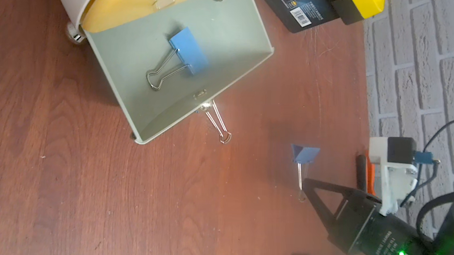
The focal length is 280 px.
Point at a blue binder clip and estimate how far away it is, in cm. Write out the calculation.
Pixel: (186, 48)
Edge pixels: (146, 78), (199, 46)
Apparent span = sqrt((199 - 146)^2 + (78 - 46)^2) = 62 px
True span ≈ 8.0 cm
Distance = focal length * true span / apparent span = 280 * 8.0 / 62 = 36.1 cm
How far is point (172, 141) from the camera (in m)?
0.358
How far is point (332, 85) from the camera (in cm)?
64.5
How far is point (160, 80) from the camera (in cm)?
33.1
